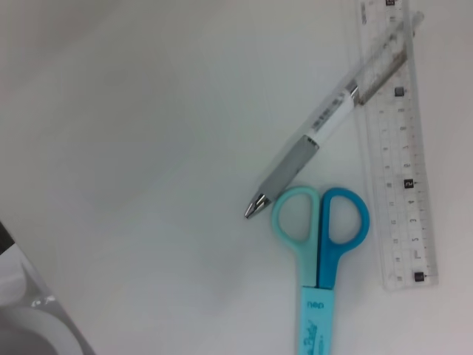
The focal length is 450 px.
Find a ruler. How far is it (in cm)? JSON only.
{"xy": [401, 211], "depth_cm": 24.7}
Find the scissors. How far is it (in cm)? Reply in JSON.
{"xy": [318, 254], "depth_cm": 24.8}
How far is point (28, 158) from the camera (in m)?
0.268
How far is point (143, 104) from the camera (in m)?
0.267
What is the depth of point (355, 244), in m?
0.246
